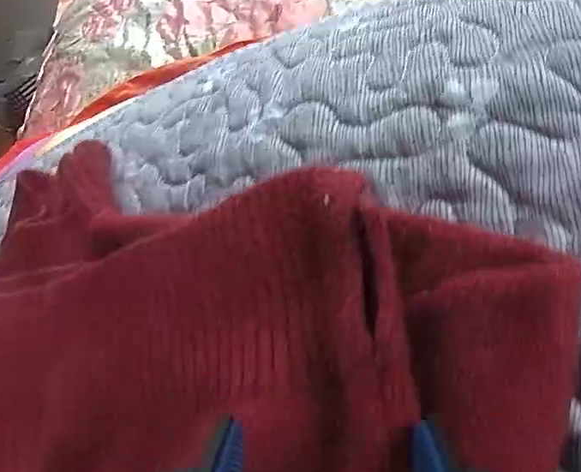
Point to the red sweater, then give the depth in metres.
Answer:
(240, 359), 0.170 metres

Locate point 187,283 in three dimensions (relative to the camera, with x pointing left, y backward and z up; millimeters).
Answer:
(38, -192, -17)

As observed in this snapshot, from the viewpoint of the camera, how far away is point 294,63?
23.2cm

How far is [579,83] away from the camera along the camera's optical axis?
5.85 inches

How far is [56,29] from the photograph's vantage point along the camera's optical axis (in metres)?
1.228

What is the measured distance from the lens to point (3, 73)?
2.287 meters

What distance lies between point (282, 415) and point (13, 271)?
245mm

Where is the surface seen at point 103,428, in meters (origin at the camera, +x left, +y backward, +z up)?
(0.080, -0.202, -0.078)

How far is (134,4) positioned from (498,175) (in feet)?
3.526

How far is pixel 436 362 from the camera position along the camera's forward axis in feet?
0.440

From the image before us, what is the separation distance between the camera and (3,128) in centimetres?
236.7

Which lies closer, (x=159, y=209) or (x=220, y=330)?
(x=220, y=330)

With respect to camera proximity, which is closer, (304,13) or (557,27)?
(557,27)

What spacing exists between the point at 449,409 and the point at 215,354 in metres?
0.083

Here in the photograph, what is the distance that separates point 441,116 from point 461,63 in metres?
0.023

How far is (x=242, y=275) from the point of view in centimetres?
17.9

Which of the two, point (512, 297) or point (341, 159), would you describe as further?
point (341, 159)

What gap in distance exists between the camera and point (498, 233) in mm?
156
